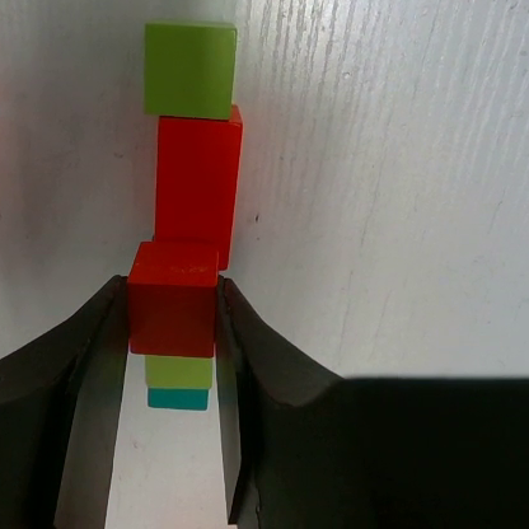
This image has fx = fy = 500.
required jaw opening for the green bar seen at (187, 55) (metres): 0.024
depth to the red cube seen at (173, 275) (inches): 5.5
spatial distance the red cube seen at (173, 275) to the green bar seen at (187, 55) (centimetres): 6.0
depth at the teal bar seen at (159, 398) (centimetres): 20.5
